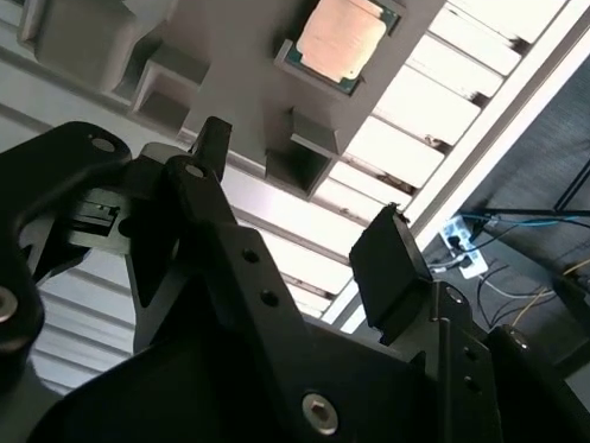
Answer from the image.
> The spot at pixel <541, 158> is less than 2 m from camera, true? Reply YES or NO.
YES
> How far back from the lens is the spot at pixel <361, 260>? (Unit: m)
Around 0.149 m
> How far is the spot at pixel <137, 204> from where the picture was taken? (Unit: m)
Around 0.101 m
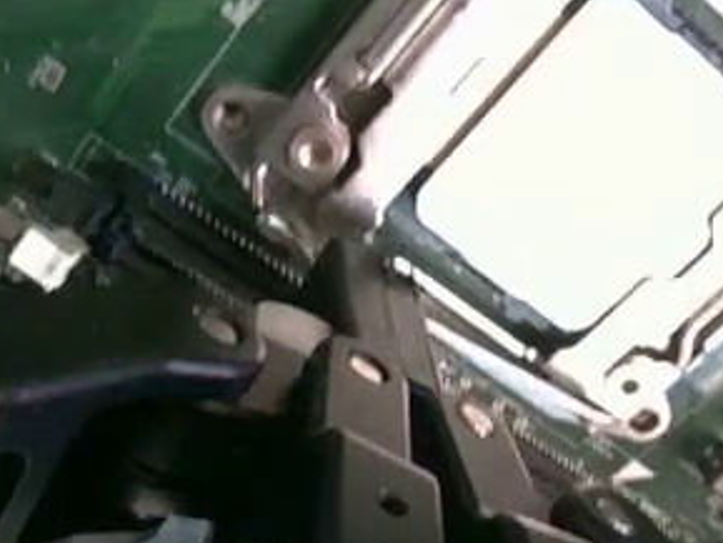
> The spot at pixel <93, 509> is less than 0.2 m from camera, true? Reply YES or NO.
YES
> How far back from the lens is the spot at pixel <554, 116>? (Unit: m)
Around 0.152 m
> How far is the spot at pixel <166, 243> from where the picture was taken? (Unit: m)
Around 0.160 m
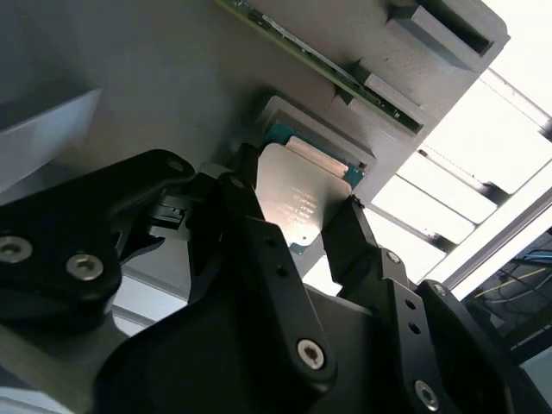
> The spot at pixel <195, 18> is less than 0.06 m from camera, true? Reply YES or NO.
NO
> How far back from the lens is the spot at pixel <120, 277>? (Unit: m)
Around 0.064 m
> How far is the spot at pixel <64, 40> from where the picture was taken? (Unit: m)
Around 0.144 m
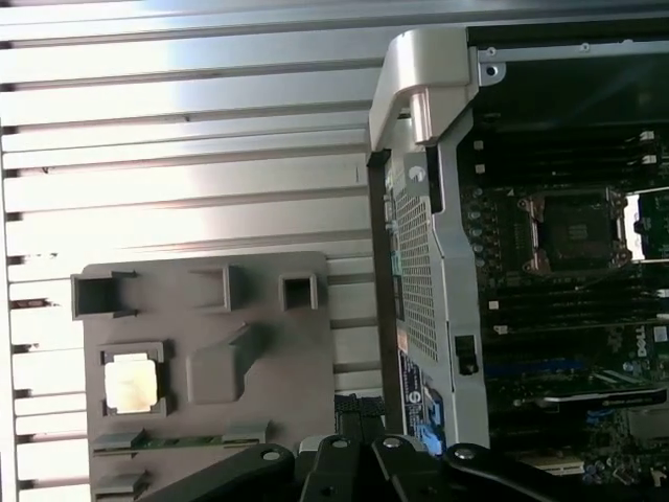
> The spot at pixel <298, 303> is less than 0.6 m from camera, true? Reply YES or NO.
YES
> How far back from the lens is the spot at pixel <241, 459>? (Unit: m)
Around 0.104 m
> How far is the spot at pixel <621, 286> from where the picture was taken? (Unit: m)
Around 0.360 m
